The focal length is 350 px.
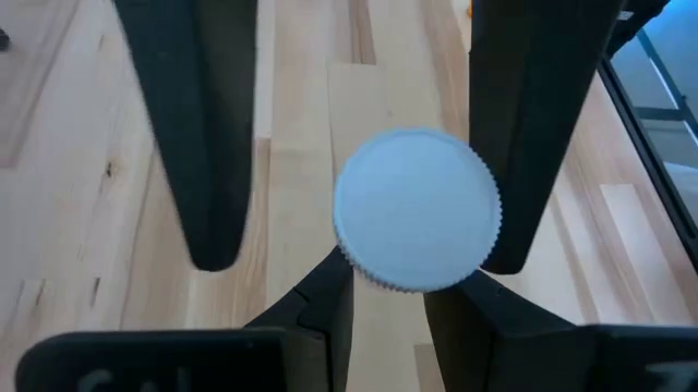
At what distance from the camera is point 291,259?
0.223 metres

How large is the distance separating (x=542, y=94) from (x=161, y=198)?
22.9 centimetres

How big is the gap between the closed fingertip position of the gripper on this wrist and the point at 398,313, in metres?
0.122

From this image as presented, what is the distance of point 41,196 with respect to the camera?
0.214m

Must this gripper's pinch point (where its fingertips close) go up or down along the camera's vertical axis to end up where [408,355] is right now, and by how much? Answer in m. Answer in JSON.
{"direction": "down", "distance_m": 0.073}

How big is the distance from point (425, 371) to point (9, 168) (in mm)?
284

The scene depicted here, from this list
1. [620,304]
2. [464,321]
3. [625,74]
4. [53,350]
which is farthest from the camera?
[625,74]

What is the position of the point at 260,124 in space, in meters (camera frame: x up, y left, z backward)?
(0.056, 0.069, -0.263)

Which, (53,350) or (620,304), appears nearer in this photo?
(53,350)

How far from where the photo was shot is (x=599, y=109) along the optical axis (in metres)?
0.332

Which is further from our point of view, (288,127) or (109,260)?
(288,127)

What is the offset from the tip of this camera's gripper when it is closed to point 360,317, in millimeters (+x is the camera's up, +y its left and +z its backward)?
(-53, 5, -105)

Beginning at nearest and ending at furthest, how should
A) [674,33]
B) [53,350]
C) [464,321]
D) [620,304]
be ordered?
[53,350]
[464,321]
[620,304]
[674,33]

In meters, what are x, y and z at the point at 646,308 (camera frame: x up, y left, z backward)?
(-0.078, -0.209, -0.248)

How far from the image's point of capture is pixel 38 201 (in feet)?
0.695

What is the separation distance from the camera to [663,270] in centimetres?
26.5

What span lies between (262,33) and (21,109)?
0.592 feet

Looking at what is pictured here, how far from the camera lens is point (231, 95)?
0.057 meters

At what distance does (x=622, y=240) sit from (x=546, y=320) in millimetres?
273

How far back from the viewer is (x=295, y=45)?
0.993 ft

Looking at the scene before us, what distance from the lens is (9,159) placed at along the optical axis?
22.0 cm

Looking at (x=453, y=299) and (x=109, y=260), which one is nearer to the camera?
(x=453, y=299)

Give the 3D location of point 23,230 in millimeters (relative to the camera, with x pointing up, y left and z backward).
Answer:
(-18, 192, -204)

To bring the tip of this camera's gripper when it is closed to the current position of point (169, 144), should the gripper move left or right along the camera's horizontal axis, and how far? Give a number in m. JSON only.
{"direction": "left", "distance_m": 0.038}

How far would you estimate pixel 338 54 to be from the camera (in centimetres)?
30.6

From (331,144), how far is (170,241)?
0.127 m

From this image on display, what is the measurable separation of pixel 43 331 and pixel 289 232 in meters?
0.139
